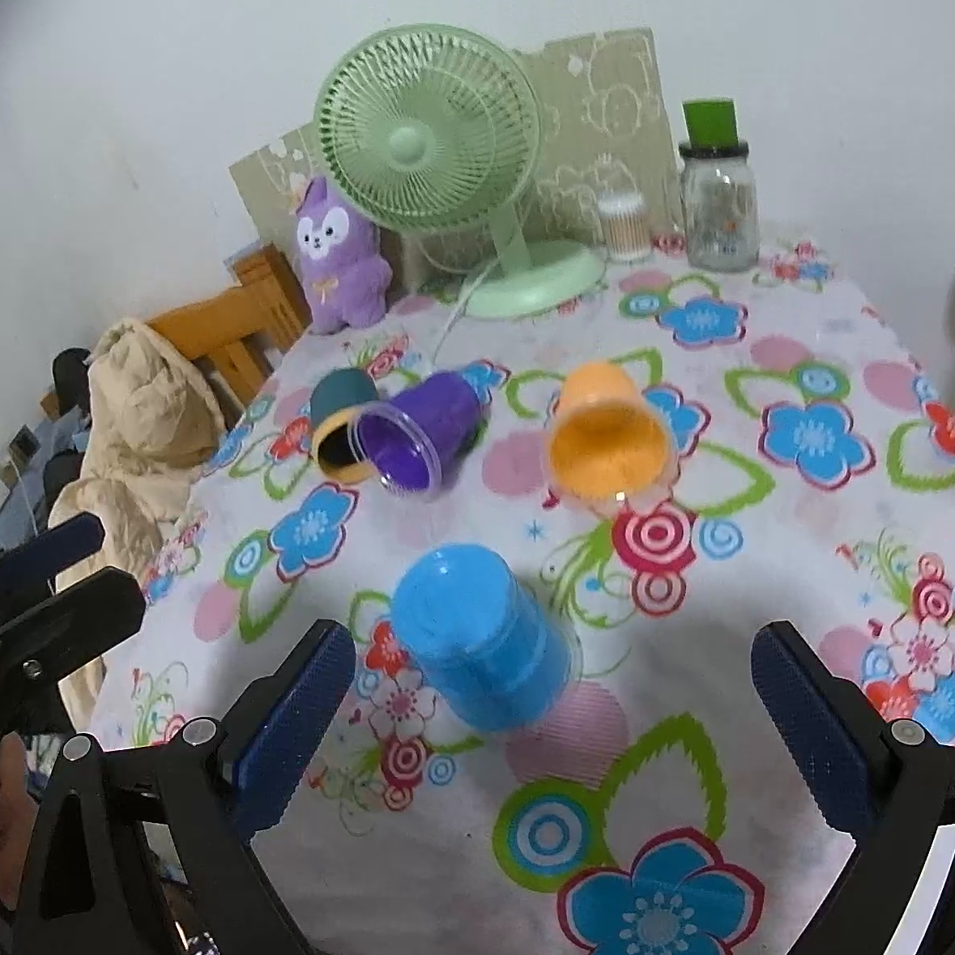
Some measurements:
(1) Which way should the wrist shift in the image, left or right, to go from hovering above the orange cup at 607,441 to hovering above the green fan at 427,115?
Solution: Left
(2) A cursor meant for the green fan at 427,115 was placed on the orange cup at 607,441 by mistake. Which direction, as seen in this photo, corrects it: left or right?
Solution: Left
